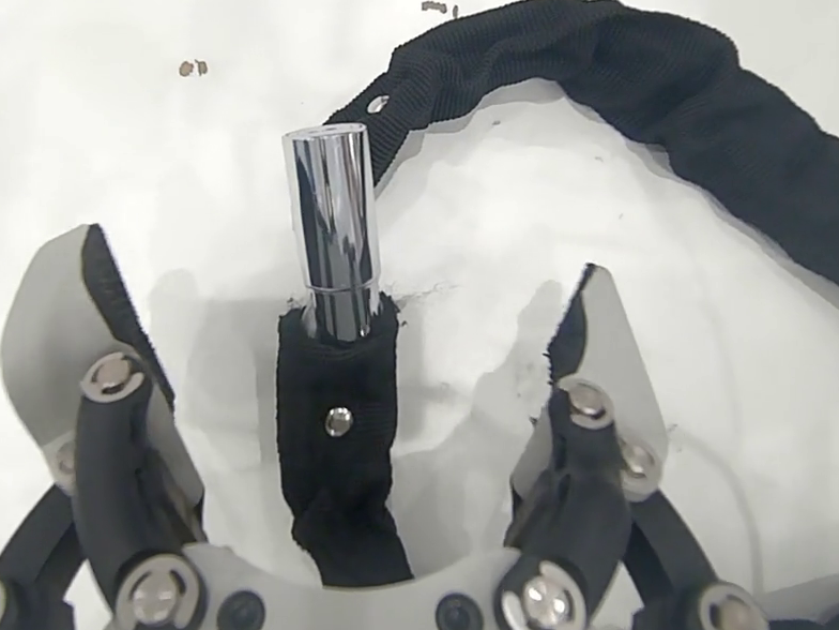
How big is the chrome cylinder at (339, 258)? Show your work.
True size: about 4.7 cm
Endpoints: (324, 126), (349, 341)
Size in pixels = sqrt((349 - 324)^2 + (341 - 126)^2) = 216 px
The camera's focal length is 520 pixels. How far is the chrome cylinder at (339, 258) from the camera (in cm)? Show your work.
Distance from the camera = focal length * true size / size in pixels = 520 * 4.7 / 216 = 11.3 cm
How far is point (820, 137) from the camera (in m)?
0.12
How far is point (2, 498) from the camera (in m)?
0.14
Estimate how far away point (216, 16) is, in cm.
16.6
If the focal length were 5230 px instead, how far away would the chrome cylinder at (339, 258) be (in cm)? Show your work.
Distance from the camera = focal length * true size / size in pixels = 5230 * 4.7 / 216 = 113.8 cm
